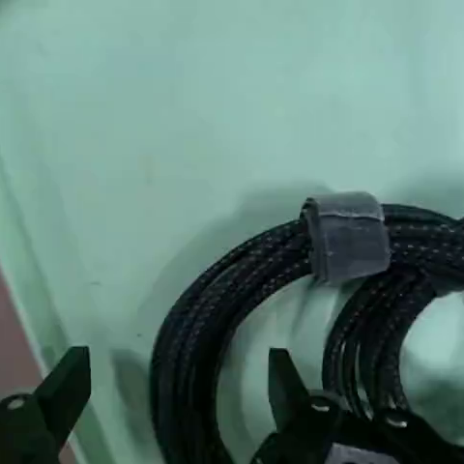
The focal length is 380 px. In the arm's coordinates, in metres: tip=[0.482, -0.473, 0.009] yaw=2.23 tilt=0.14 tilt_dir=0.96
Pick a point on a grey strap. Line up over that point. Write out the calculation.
Grey strap: at (345, 237)
Going straight down, the gripper lands at: (180, 358)
Gap right in the image ≈ 0.055 m
Gap up in the image ≈ 0.058 m
Image right, in the arm's axes = (cos(yaw), sin(yaw)) = (cos(2.23), sin(2.23)) = (-0.612, 0.790)
Image up, in the arm's axes = (-sin(yaw), cos(yaw)) = (-0.790, -0.612)
Move = gap right * image right + gap up * image up = 0.055 * (-0.612, 0.790) + 0.058 * (-0.790, -0.612) = (-0.079, 0.008) m
Target = tip + move = (0.482, -0.473) + (-0.079, 0.008) = (0.403, -0.465) m
Distance to move = sqrt((-0.079)^2 + 0.008^2) = 0.079 m
Lined up before the move (within 0.02 m)? 0.079 >= 0.02, so no
